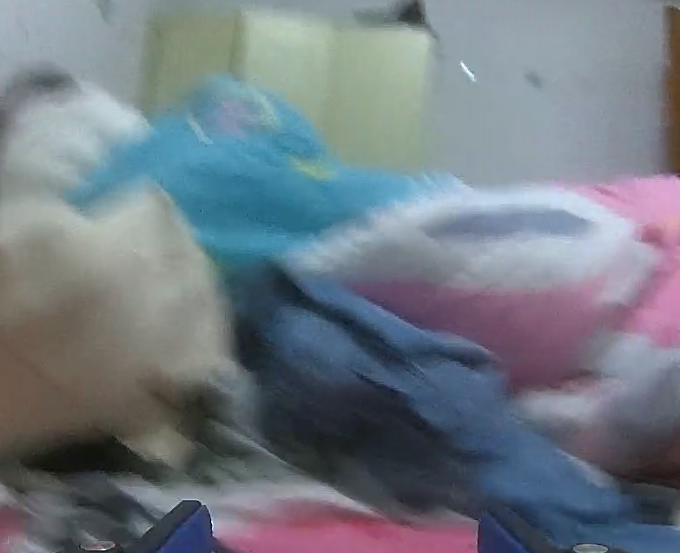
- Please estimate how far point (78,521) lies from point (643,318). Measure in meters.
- 0.674 meters.
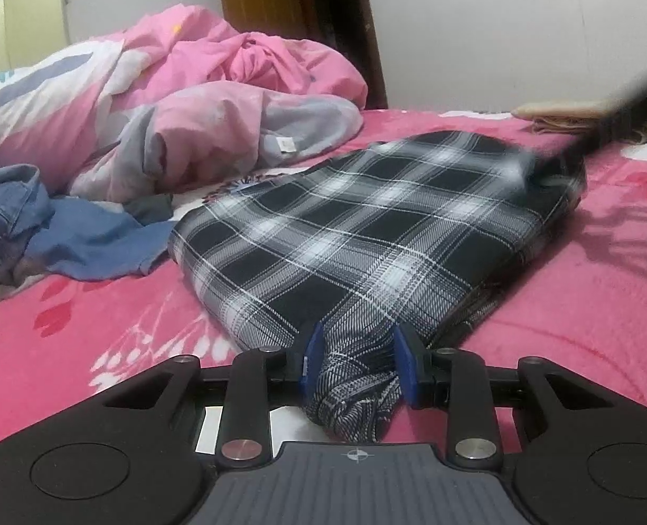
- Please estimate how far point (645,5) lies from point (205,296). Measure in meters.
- 1.447 meters.
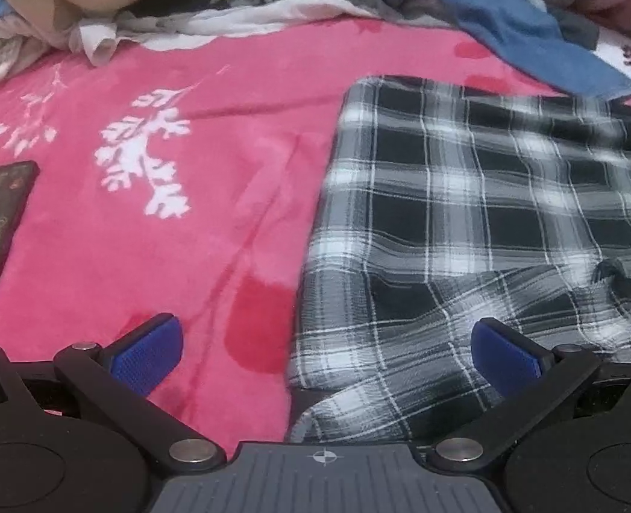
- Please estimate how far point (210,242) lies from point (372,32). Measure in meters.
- 0.336 meters.
